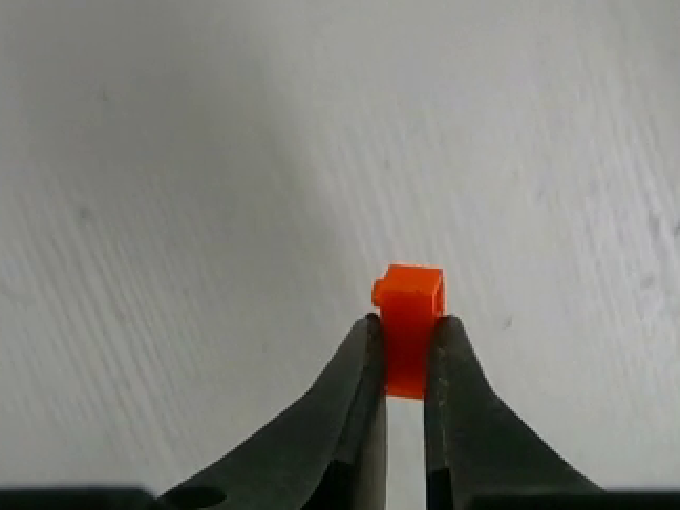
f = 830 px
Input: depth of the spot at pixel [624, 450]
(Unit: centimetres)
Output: 25.9
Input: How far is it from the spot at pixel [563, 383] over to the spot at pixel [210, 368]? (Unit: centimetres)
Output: 11.1
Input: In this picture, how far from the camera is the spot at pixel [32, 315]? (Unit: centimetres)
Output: 26.8
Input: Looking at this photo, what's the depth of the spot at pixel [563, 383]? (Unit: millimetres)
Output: 258
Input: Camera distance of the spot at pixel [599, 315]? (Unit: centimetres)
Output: 25.3
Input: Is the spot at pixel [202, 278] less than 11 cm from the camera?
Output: no
